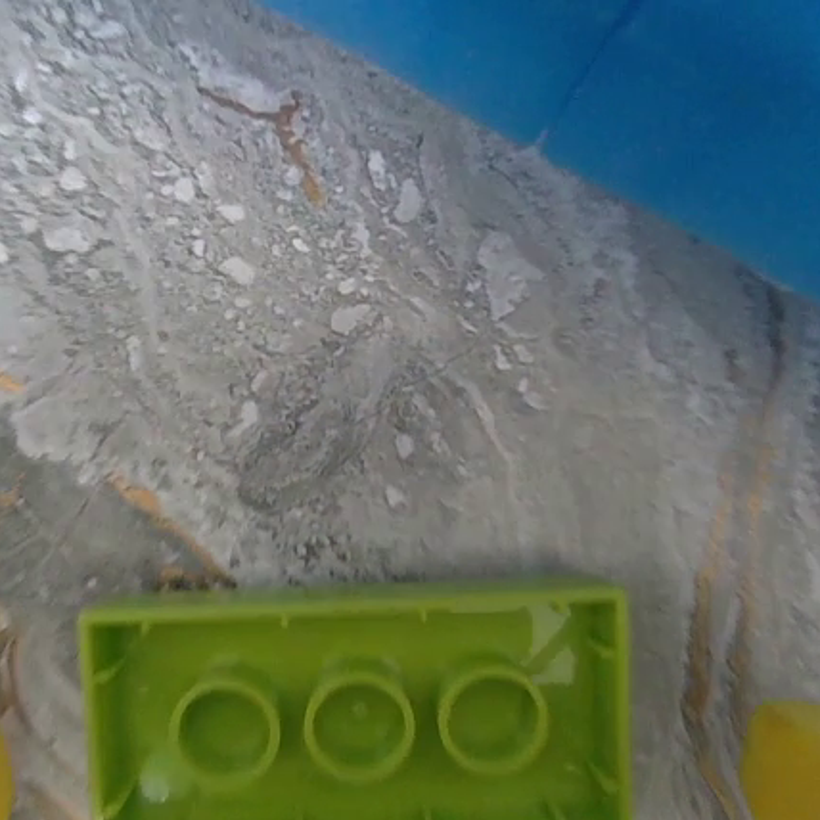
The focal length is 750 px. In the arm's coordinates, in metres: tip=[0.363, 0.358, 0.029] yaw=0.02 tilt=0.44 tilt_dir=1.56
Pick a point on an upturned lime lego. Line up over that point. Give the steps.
Upturned lime lego: at (353, 719)
Where the gripper would land: (375, 743)
Error right in the image ≈ -0.003 m
Error up in the image ≈ 0.004 m
Image right, in the arm's axes = (cos(yaw), sin(yaw)) = (cos(0.02), sin(0.02)) = (1.000, 0.020)
Image up, in the arm's axes = (-sin(yaw), cos(yaw)) = (-0.020, 1.000)
Move = error right × image right + error up × image up = -0.003 × (1.000, 0.020) + 0.004 × (-0.020, 1.000) = (-0.003, 0.004) m
Goal = tip + move = (0.363, 0.358) + (-0.003, 0.004) = (0.360, 0.362) m
Distance to move = √((-0.003)² + 0.004²) = 0.005 m
Already lined up (within 0.02 m)? 0.005 < 0.02, so yes
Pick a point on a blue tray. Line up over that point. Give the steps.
Blue tray: at (748, 115)
Where the gripper would land: (375, 743)
Error right in the image ≈ 0.027 m
Error up in the image ≈ 0.060 m
Image right, in the arm's axes = (cos(yaw), sin(yaw)) = (cos(0.02), sin(0.02)) = (1.000, 0.020)
Image up, in the arm's axes = (-sin(yaw), cos(yaw)) = (-0.020, 1.000)
Move = error right × image right + error up × image up = 0.027 × (1.000, 0.020) + 0.060 × (-0.020, 1.000) = (0.026, 0.061) m
Goal = tip + move = (0.363, 0.358) + (0.026, 0.061) = (0.389, 0.419) m
Distance to move = √(0.026² + 0.061²) = 0.066 m
Already lined up (within 0.02 m)? 0.066 ≥ 0.02, so no
